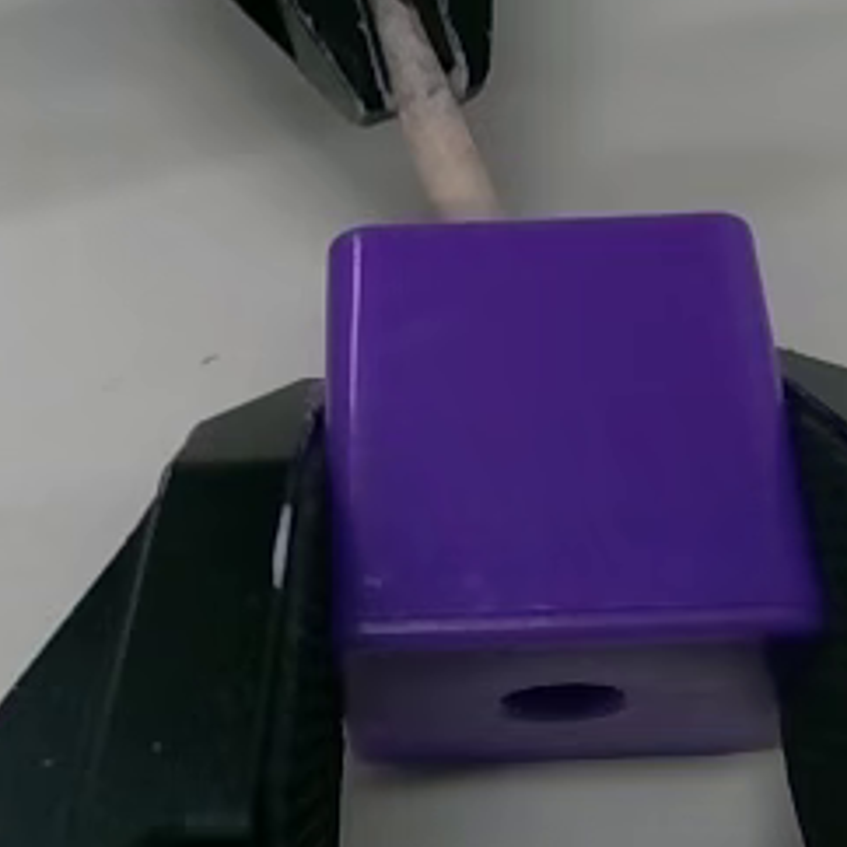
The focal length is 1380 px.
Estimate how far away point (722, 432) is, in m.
0.082
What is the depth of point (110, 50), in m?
0.141
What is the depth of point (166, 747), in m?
0.062
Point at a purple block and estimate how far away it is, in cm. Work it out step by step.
Location: (568, 530)
Edges: (332, 498), (794, 479)
Span in the image = √((794 - 332)² + (498 - 479)²) = 462 px
Real span ≈ 2.7 cm
Distance from the camera = focal length × real span / span in the image = 1380 × 2.7 / 462 = 8.1 cm
